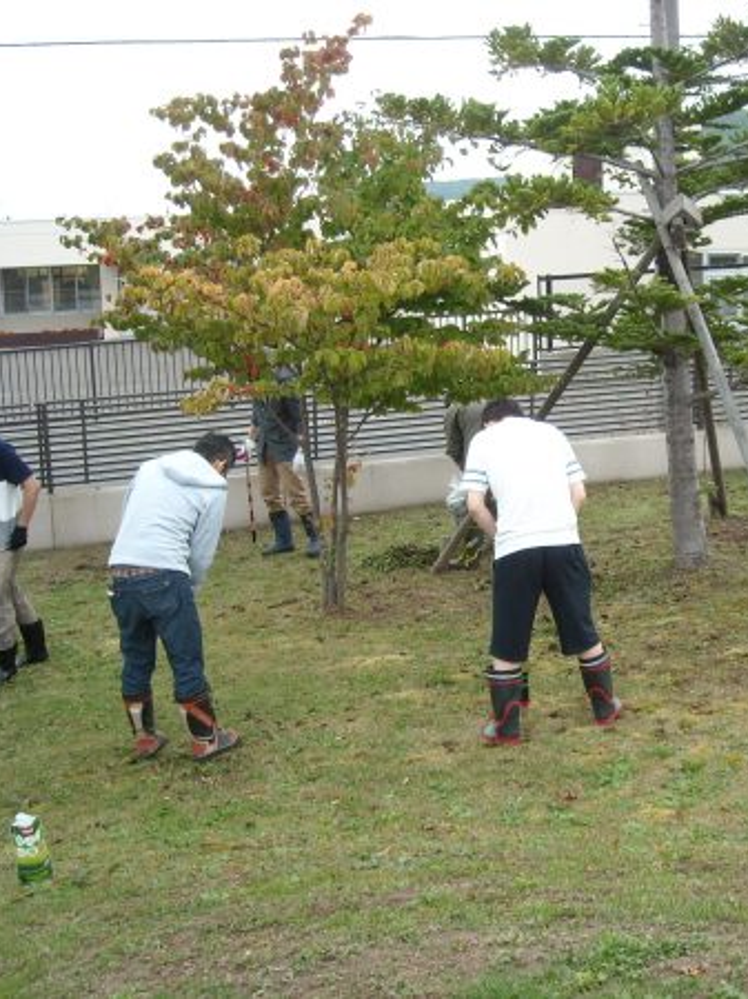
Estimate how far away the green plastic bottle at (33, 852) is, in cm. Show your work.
Opposite edges: (23, 811), (33, 883)
True size ≈ 30.5 cm
Size in pixels = √((33 - 23)² + (883 - 811)²) = 73 px
Focal length ≈ 1520 px
Depth = focal length · true size / size in pixels = 1520 · 30.5 / 73 = 635.1 cm
